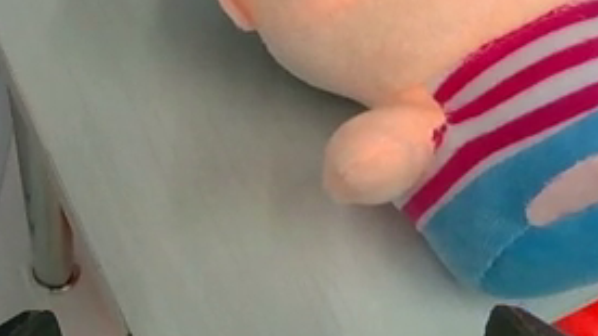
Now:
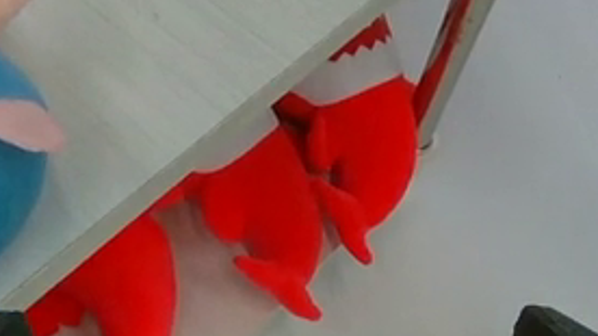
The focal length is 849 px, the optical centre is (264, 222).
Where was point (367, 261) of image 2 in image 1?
out of view
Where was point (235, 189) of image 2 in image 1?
hidden
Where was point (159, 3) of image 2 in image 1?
out of view
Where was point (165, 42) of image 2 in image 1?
out of view
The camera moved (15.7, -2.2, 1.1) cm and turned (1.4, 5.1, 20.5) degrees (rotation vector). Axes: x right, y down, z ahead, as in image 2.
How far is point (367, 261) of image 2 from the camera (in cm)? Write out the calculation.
In image 1: out of view, so can't triangulate
Depth by eye ≈ 57.8 cm
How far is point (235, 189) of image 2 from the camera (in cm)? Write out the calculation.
In image 1: hidden, so can't triangulate
Depth by eye ≈ 55.6 cm
